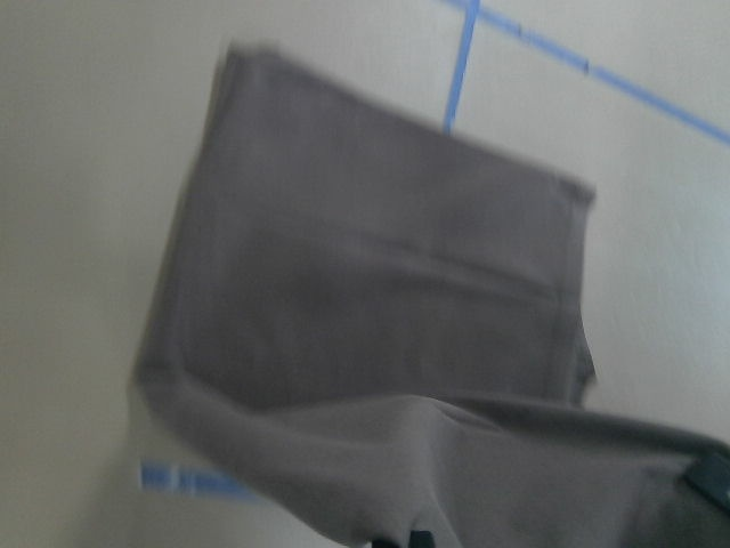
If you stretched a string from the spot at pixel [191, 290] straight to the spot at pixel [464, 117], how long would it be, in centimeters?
26 centimeters
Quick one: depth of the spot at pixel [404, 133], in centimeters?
42 centimeters
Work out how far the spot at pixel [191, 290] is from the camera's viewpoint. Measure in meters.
0.36 meters
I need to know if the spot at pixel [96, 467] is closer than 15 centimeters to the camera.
Nope
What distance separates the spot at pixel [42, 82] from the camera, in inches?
13 inches
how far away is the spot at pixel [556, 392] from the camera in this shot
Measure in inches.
18 inches
